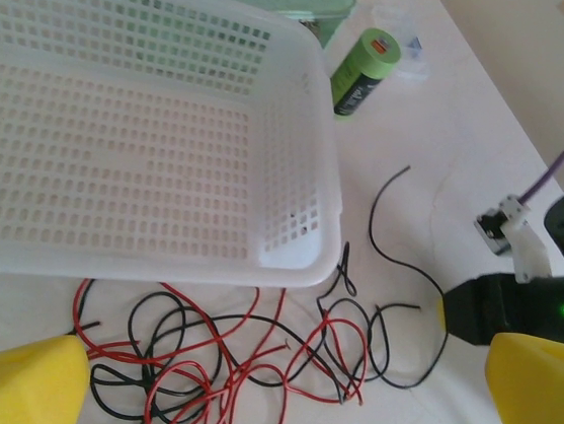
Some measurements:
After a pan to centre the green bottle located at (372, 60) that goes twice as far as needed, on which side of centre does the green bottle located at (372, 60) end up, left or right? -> left
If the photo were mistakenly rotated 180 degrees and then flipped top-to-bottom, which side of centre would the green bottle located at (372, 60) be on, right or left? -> left
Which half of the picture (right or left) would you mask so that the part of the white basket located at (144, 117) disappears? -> left
